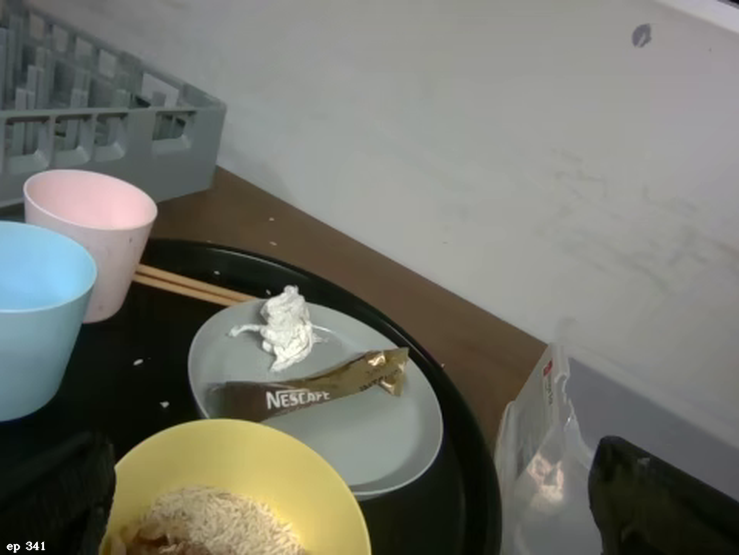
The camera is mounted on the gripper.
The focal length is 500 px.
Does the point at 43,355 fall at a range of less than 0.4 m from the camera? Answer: yes
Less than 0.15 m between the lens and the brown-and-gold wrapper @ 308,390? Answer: no
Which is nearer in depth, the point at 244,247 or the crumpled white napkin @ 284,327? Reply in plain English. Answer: That would be the crumpled white napkin @ 284,327.
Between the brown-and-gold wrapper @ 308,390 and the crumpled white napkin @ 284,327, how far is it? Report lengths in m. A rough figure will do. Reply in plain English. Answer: Around 0.07 m, point to point.
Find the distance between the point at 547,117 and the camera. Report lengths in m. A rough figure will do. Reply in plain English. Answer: 0.55 m or so.
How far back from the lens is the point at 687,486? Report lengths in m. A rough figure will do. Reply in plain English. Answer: It's about 0.07 m away.
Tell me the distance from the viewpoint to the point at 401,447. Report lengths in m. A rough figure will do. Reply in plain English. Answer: Its depth is about 0.35 m.
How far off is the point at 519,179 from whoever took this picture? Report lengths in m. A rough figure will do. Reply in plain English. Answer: About 0.58 m.
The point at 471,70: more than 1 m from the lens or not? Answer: no
